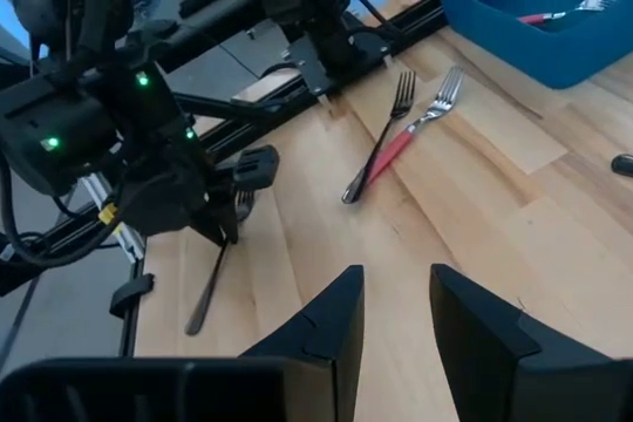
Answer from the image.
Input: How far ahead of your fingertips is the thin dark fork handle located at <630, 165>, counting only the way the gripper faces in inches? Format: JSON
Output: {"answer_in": 7.6}
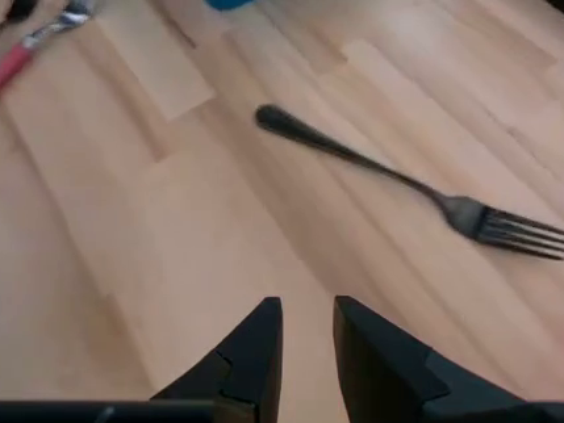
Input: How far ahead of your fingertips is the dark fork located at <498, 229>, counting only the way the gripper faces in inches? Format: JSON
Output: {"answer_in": 5.6}
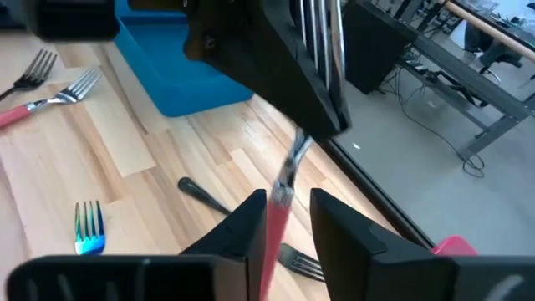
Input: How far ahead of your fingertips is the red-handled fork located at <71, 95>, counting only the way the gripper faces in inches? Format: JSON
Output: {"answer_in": 10.2}
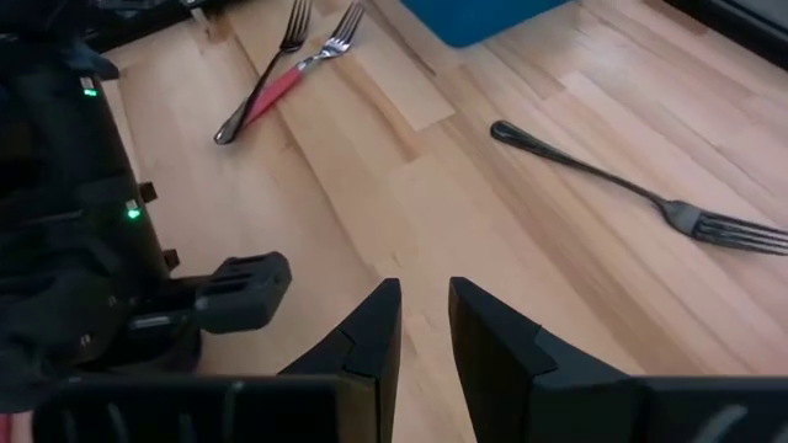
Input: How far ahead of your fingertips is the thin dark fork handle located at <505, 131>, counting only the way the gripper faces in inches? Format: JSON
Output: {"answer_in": 9.5}
